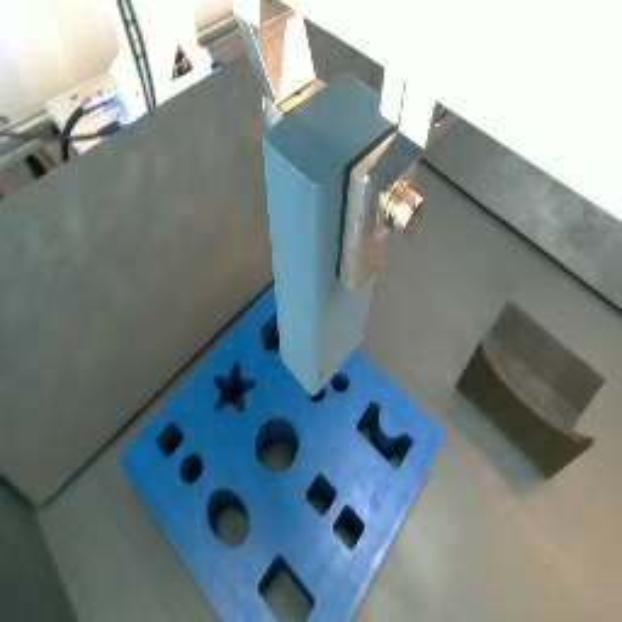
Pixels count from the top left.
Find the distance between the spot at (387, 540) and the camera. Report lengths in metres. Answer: 0.335
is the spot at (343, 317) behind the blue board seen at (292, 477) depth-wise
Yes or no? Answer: No
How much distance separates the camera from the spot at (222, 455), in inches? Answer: 14.4
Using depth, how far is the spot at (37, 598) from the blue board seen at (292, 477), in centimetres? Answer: 23.1
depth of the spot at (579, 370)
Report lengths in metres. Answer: 0.435
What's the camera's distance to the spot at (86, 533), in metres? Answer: 0.380
